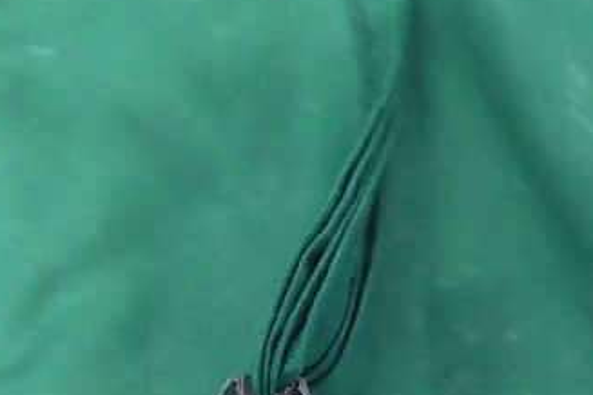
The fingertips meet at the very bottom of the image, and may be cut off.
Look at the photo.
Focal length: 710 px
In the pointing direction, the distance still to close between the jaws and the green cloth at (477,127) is 4.7 centimeters.
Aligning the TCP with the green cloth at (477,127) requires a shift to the right.
